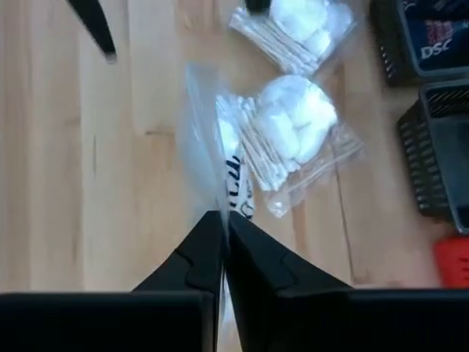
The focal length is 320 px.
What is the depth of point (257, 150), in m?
0.270
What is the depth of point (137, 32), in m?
0.297
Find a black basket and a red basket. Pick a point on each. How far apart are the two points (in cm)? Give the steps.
Black basket: pixel (456, 141), depth: about 28.6 cm
Red basket: pixel (463, 270), depth: about 23.5 cm
Difference in the image plane: about 10.8 cm
Depth difference = 28.6 - 23.5 = 5.1 cm
Straight-line distance = sqrt(difference in the image plane^2 + depth difference^2) = sqrt(10.8^2 + 5.1^2) = 11.9 cm
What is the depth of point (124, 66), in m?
0.291
